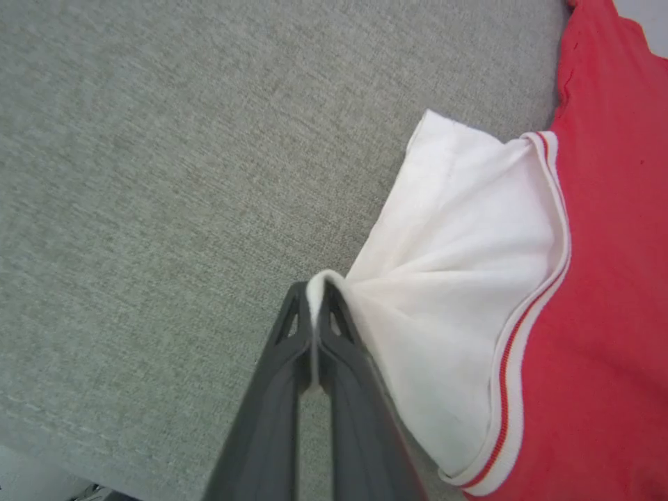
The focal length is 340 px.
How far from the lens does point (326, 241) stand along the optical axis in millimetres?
126

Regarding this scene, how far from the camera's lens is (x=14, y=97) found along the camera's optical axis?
0.333ft

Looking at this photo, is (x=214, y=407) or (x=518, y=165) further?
(x=518, y=165)

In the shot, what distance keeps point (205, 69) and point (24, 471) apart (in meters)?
0.141

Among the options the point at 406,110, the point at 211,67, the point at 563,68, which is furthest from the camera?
the point at 563,68

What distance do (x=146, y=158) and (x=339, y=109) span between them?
7.2 centimetres

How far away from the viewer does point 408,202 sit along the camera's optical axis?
0.433 feet

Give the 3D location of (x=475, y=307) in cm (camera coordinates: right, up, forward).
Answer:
(5.3, -2.1, 13.1)

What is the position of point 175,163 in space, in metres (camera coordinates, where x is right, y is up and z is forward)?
(-0.053, 0.029, 0.113)

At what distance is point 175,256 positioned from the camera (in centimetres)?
11.0

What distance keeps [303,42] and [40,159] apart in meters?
0.102

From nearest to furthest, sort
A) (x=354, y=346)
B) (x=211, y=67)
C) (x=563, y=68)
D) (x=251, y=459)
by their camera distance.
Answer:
1. (x=251, y=459)
2. (x=354, y=346)
3. (x=211, y=67)
4. (x=563, y=68)

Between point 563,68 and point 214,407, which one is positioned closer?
point 214,407

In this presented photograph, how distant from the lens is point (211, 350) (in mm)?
112

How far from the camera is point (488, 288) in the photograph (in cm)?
13.2

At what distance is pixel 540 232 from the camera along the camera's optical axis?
0.472ft

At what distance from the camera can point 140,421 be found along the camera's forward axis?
10.6 centimetres

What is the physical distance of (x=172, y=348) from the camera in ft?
0.356

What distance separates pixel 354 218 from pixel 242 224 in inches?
1.63

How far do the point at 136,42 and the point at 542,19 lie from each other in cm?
22.3

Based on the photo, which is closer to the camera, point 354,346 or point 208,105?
point 354,346

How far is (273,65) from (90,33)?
0.205 feet

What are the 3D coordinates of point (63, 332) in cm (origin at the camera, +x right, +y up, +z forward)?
(-8.2, -2.5, 10.1)
